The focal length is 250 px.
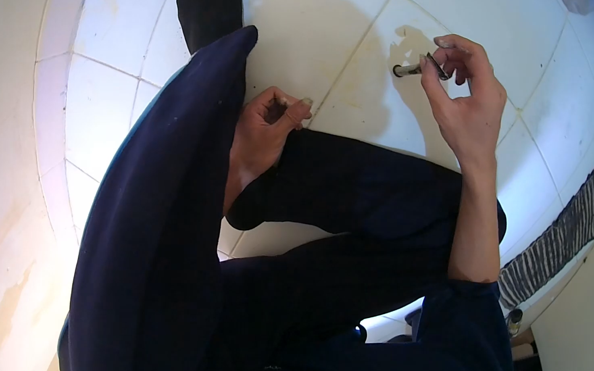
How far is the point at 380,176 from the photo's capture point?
1.155 ft

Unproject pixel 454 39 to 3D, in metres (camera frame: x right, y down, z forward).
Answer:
(0.143, -0.132, 0.159)

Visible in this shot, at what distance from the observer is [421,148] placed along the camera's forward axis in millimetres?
354

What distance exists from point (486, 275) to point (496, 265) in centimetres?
2.3

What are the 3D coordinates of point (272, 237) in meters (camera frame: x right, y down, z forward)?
(-0.050, 0.104, 0.491)

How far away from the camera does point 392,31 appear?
0.884 ft

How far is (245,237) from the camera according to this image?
1.640ft

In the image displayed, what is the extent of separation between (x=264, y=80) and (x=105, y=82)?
31.5cm

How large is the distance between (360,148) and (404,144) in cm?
7.2

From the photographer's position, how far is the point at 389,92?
0.317m

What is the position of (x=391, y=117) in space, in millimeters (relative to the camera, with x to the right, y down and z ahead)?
(139, -100, 335)

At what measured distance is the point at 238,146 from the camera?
0.934ft

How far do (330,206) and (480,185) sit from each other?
0.717 feet

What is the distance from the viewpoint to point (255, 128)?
0.275 m

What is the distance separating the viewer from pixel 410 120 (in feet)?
1.095

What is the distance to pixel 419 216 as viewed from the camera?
34.0cm

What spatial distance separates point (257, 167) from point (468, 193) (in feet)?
0.814

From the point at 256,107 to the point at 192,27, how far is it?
15.4 centimetres
